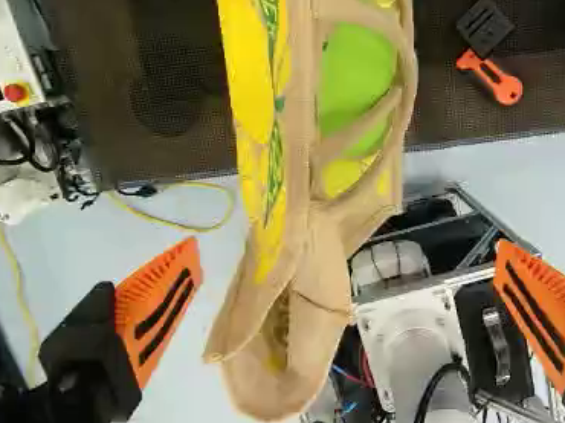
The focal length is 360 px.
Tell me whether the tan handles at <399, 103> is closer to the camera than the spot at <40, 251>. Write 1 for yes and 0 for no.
1
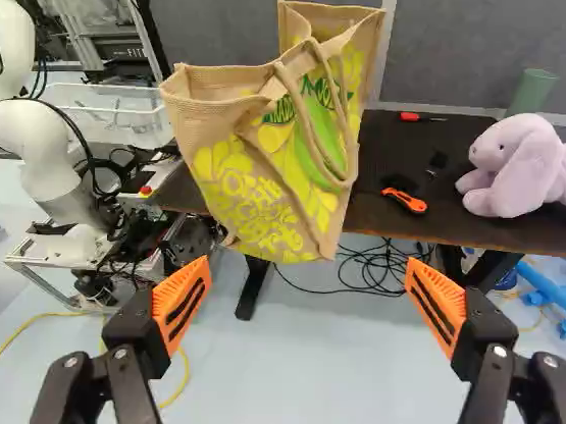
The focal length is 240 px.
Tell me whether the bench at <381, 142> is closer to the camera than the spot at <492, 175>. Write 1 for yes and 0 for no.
0
